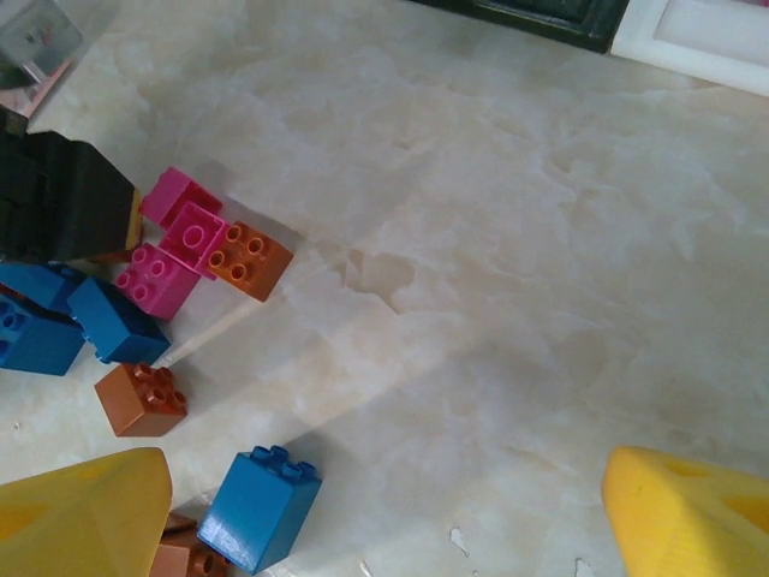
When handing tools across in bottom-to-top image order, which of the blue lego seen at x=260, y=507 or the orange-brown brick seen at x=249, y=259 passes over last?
The orange-brown brick.
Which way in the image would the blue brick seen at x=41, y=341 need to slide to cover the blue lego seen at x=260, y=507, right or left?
Right.
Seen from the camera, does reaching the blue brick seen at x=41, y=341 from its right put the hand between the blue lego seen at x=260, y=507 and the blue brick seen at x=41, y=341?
Yes.
